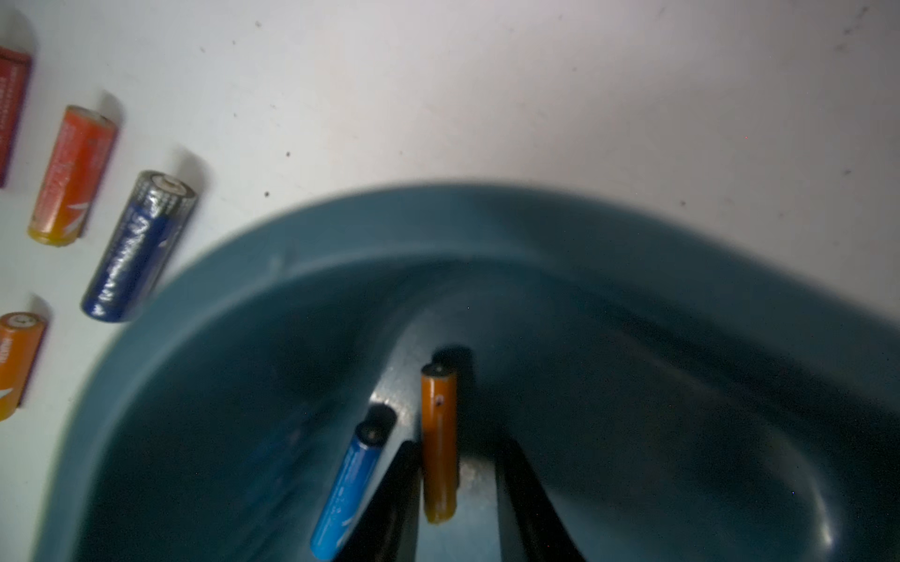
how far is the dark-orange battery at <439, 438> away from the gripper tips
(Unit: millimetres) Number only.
15

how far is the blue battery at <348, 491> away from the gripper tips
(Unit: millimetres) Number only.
32

